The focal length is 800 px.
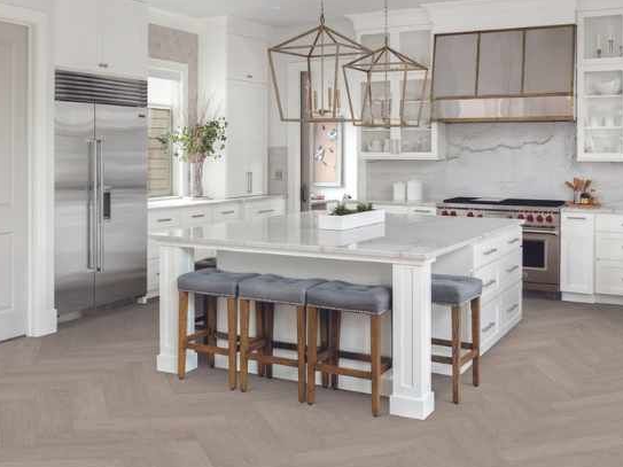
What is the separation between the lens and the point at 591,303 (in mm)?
7328

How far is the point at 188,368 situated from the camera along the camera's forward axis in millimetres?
4803

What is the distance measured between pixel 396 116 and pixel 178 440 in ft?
17.1

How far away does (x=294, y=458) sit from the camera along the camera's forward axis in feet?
11.5

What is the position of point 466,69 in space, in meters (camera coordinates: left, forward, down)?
(-1.47, 7.74, -1.57)

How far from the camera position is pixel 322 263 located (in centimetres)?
459

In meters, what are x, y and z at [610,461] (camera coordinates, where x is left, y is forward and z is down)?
(-1.28, 3.57, 0.98)

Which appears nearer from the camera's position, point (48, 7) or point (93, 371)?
point (93, 371)

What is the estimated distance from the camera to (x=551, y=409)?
4.29m

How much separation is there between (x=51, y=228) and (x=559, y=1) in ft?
16.0

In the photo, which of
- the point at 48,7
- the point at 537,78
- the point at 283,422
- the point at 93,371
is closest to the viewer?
the point at 283,422

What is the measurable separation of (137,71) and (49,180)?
1.37 meters

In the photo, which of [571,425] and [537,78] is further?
[537,78]

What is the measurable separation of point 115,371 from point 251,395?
3.16 feet

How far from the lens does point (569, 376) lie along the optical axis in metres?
4.91

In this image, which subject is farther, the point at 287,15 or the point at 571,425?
the point at 287,15

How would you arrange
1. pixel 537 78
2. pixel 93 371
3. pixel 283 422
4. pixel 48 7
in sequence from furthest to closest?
pixel 537 78 > pixel 48 7 > pixel 93 371 > pixel 283 422

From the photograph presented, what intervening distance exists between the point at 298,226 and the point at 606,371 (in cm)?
207

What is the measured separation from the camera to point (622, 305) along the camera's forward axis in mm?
7299

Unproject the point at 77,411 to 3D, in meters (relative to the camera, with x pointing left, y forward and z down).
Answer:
(1.21, 4.05, 0.92)

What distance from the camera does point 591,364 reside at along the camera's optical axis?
5.22 m

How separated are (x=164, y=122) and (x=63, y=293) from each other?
246 cm

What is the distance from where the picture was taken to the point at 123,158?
6.48 meters
